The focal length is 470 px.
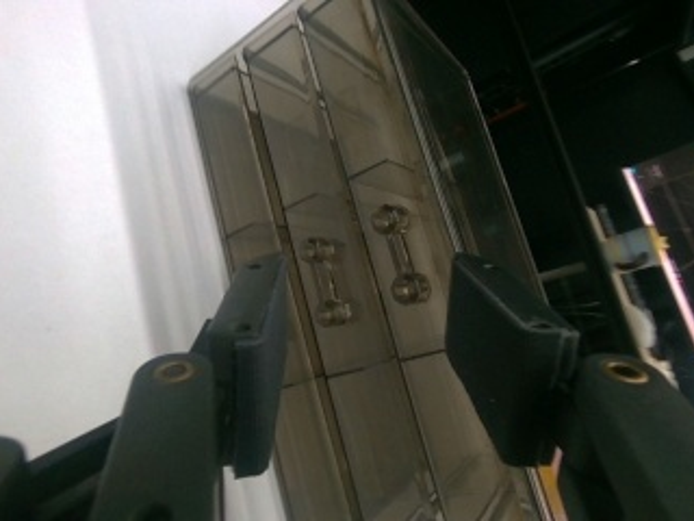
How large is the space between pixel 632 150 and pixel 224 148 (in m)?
1.44

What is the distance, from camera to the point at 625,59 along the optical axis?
1.52 m

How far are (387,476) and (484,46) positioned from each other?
1.59 m

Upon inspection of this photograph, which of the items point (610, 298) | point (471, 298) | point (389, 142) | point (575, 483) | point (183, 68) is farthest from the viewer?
point (610, 298)

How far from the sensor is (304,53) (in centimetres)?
19.5

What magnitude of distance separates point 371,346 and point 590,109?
1.58 metres

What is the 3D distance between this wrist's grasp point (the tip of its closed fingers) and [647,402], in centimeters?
6.3

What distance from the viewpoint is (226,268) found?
215 millimetres

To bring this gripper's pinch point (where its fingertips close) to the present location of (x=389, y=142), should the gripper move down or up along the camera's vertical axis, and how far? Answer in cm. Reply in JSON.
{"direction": "up", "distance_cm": 5.0}

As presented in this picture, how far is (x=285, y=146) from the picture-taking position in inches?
7.82

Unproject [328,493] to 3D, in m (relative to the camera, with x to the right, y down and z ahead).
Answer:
(-0.007, 0.092, 0.185)

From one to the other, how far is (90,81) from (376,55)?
0.12 m

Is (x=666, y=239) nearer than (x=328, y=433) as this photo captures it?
No

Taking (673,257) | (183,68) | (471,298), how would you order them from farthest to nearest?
1. (673,257)
2. (183,68)
3. (471,298)

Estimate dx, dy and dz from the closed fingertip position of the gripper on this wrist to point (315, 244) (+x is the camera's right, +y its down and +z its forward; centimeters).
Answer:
(-1.4, -1.3, 7.7)

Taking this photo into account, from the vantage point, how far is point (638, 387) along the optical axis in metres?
0.07

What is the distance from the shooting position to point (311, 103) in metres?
0.19

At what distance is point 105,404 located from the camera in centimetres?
14.9

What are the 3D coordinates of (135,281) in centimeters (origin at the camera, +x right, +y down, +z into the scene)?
(-8.0, 0.8, 17.3)

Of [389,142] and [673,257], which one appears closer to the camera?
[389,142]

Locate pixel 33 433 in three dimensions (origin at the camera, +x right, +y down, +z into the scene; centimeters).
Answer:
(-9.0, 5.0, 12.9)

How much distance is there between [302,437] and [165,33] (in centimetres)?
20.3

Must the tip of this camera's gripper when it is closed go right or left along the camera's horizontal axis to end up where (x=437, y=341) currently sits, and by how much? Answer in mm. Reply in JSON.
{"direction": "right", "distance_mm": 29}

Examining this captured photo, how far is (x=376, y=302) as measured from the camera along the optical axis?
175 millimetres

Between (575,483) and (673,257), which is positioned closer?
(575,483)

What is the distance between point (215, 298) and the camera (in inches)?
8.04

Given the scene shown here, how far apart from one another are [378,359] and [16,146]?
0.14 metres
